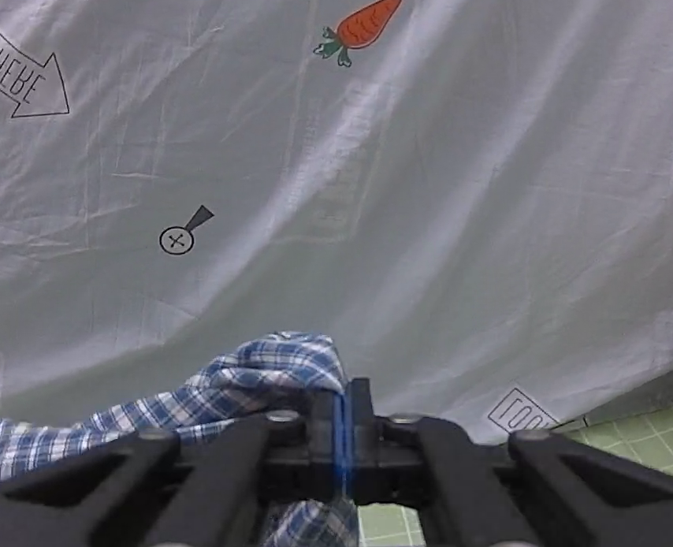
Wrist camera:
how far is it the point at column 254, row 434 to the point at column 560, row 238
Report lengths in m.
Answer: 0.411 m
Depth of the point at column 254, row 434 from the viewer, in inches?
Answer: 3.6 in
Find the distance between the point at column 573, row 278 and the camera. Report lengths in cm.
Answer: 46.0 cm
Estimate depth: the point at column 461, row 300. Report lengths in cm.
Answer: 48.0 cm
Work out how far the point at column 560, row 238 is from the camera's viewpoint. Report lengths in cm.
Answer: 44.9 cm
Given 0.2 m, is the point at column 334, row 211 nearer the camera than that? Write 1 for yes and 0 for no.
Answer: 0
